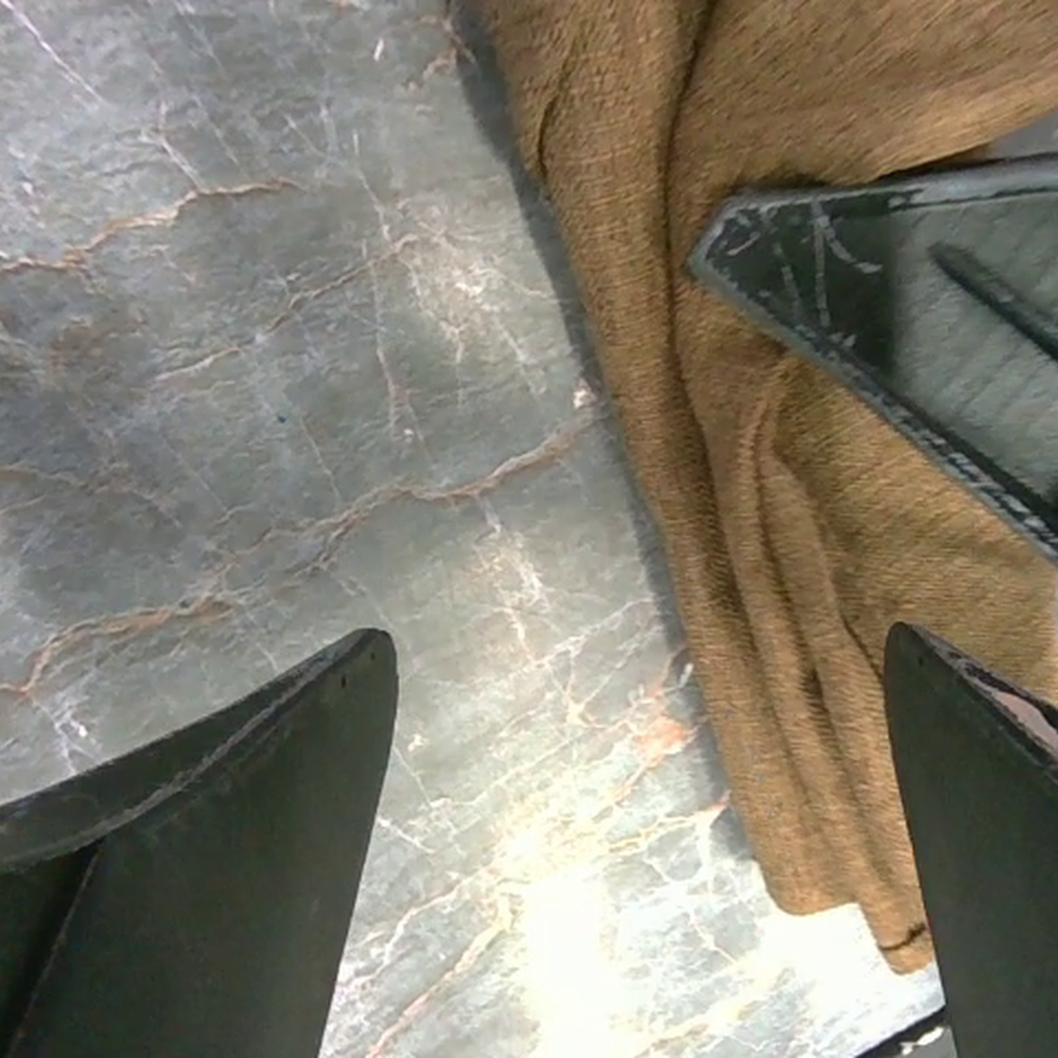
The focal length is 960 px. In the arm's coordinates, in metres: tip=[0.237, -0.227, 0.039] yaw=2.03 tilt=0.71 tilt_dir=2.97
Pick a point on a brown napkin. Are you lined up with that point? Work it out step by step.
Brown napkin: at (688, 100)
Spot straight below the gripper: (554, 579)
Offset right in the image: about 0.019 m
Offset up in the image: about 0.081 m
Image right, in the arm's axes = (cos(yaw), sin(yaw)) = (cos(2.03), sin(2.03)) = (-0.443, 0.896)
Image up, in the arm's axes = (-sin(yaw), cos(yaw)) = (-0.896, -0.443)
Move = offset right * image right + offset up * image up = 0.019 * (-0.443, 0.896) + 0.081 * (-0.896, -0.443) = (-0.081, -0.019) m
New position = tip + move = (0.237, -0.227) + (-0.081, -0.019) = (0.156, -0.246) m
Length of the move = sqrt((-0.081)^2 + (-0.019)^2) = 0.083 m
Lined up (within 0.02 m)? 0.083 >= 0.02, so no
